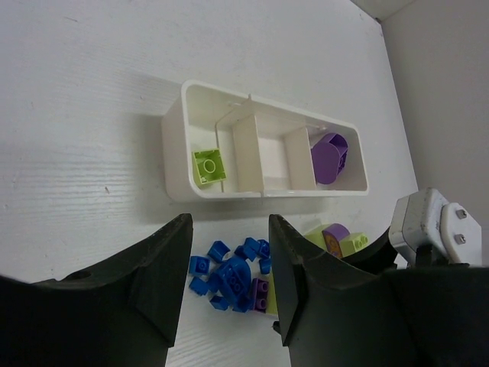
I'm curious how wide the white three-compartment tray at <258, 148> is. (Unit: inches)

3.9 inches

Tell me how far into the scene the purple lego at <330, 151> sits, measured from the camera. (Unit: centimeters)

37.8 centimeters

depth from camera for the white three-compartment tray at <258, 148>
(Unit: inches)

11.9 inches

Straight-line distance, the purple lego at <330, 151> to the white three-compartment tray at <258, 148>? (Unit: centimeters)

12.1 centimeters

